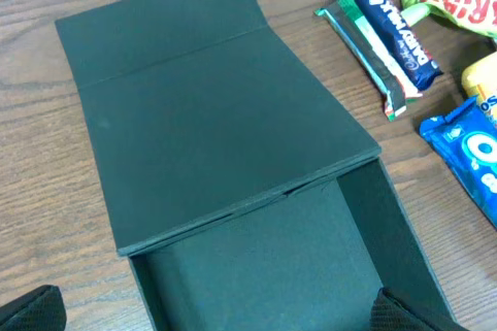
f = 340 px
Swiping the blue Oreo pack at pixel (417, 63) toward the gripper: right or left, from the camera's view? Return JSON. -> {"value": "left"}
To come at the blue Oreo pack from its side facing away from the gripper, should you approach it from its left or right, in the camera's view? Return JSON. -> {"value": "right"}
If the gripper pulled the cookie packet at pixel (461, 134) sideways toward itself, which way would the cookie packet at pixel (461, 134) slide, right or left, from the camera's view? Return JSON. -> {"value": "left"}
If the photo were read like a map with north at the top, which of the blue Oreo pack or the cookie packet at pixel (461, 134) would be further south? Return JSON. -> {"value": "the cookie packet"}
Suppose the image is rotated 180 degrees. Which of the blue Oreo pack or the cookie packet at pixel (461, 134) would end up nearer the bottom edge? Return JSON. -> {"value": "the blue Oreo pack"}
